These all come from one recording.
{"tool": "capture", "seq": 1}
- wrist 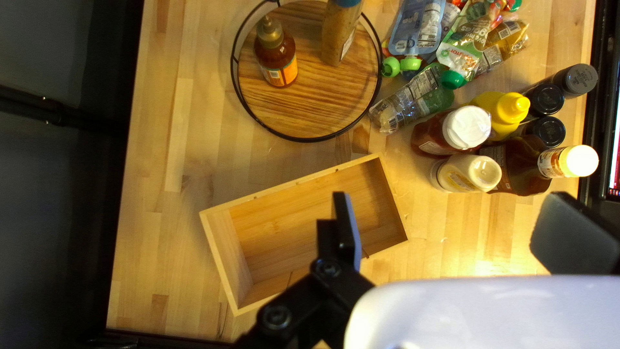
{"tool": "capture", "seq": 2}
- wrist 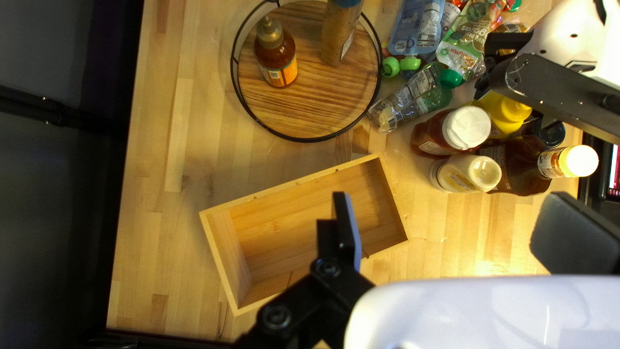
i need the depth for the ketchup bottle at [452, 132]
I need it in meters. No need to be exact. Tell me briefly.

It's roughly 0.43 m from the lens.

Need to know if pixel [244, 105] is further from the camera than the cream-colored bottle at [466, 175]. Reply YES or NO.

YES

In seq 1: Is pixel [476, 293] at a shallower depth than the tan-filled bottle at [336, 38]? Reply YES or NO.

YES

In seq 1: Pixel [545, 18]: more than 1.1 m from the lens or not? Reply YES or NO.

NO

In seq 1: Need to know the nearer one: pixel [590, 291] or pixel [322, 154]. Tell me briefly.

pixel [590, 291]

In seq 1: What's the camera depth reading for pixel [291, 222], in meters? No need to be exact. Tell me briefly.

I'd say 0.56 m.

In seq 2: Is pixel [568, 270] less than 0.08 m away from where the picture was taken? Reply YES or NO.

NO

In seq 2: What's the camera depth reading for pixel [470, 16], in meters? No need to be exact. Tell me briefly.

It's 0.53 m away.

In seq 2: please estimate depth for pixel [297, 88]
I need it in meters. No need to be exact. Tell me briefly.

Depth: 0.55 m.

